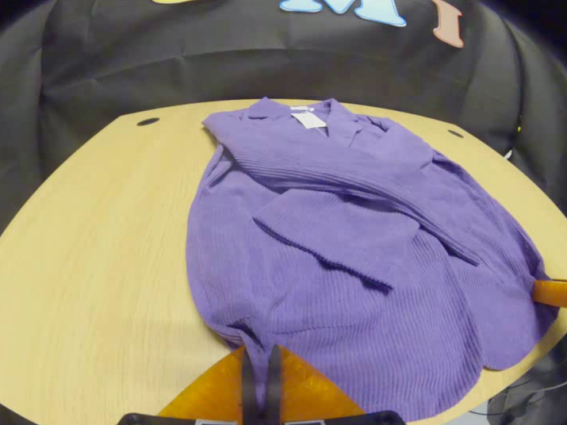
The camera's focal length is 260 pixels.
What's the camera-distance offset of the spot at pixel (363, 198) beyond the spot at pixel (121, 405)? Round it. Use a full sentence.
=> Behind the spot at pixel (121, 405), at a greater camera distance, sits the spot at pixel (363, 198), by 16 centimetres.
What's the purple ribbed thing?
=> a piece of clothing, likely a shirt
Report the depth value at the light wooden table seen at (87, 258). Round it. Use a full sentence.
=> The distance between the camera and the light wooden table seen at (87, 258) comes out to 20 centimetres.
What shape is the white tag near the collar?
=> It's a small, roughly rectangular tag.
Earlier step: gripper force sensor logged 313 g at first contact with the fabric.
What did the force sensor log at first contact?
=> 313 g
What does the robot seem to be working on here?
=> It looks like it's handling a garment on the table, probably to fold it.
